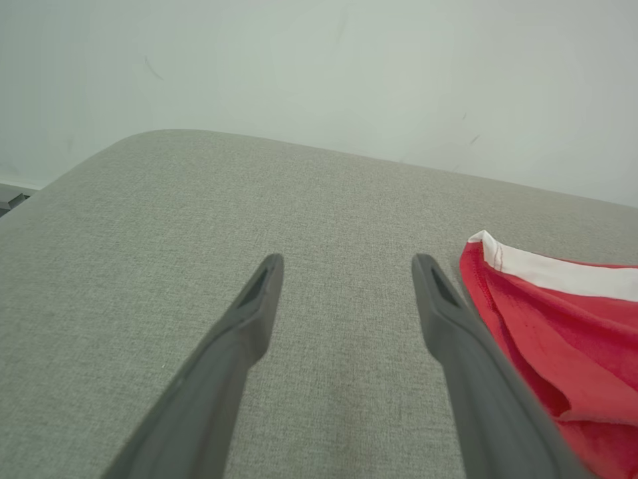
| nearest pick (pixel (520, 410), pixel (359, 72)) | Pixel (520, 410). |
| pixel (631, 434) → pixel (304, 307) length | 7.4 in. |
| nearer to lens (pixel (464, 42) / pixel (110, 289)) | Pixel (110, 289). |
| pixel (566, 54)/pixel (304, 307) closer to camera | Pixel (304, 307). |
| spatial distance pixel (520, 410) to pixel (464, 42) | 21.9 in. |
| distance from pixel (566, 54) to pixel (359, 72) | 12.7 in. |
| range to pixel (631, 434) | 6.0 in. |
